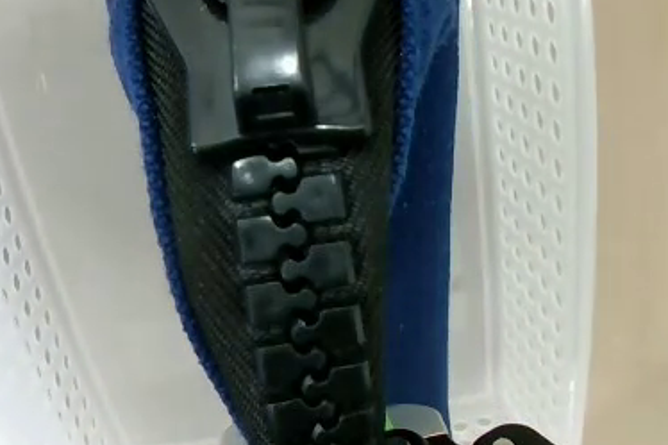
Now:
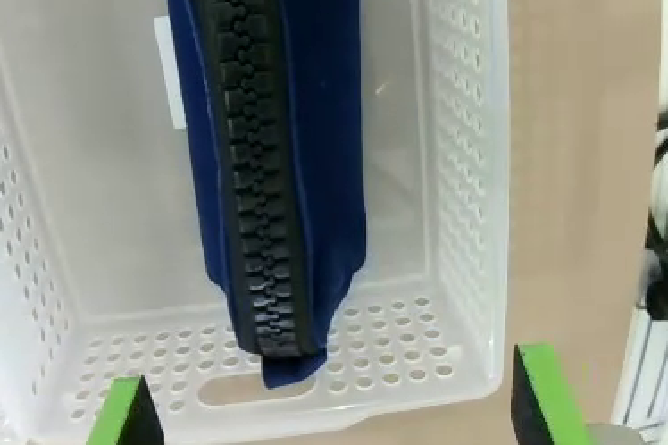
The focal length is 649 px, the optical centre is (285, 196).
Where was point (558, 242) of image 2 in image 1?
[619, 346]
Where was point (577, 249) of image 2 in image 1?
[638, 351]
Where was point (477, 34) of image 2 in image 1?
[561, 176]
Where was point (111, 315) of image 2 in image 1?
[157, 444]
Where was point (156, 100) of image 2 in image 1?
hidden
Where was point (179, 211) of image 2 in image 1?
hidden
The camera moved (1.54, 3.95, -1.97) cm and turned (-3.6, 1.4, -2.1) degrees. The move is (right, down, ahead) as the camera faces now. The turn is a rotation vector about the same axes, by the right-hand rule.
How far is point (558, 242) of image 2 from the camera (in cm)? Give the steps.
In image 1: (619, 346)
Lens distortion: too large to triangulate
Estimated depth ~ 32.1 cm
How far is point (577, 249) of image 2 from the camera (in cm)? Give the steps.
In image 1: (638, 351)
Lens distortion: too large to triangulate
Estimated depth ~ 32.4 cm
